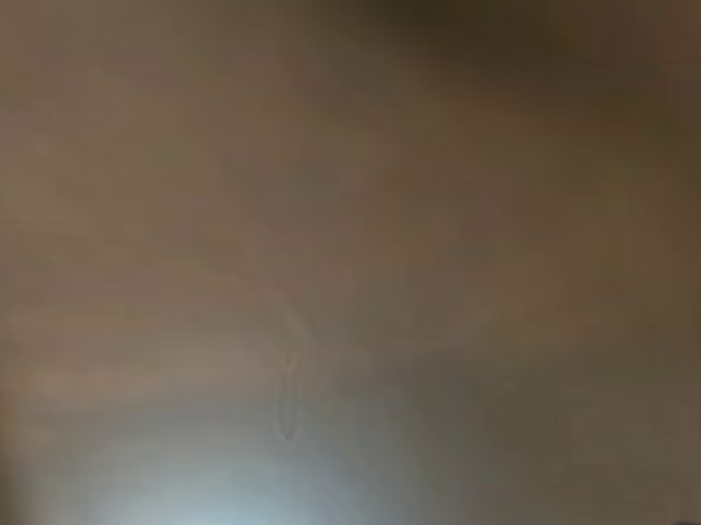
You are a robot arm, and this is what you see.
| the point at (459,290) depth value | 27.2 cm |
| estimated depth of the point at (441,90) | 27.3 cm |
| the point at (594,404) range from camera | 27.1 cm |
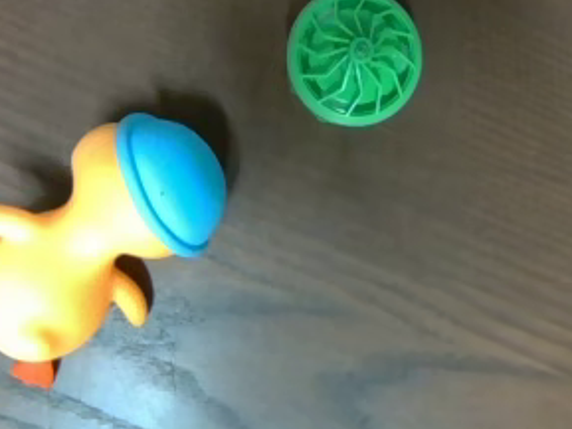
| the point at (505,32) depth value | 27.3 cm |
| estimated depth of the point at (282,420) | 27.6 cm |
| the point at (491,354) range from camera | 28.1 cm |
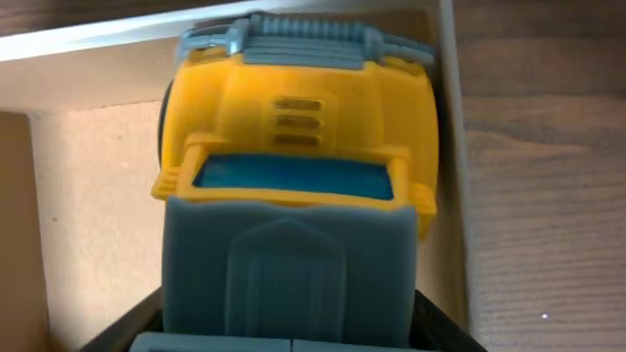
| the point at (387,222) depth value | 6.9 cm |
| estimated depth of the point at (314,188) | 7.1 cm |
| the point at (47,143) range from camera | 20.7 cm |
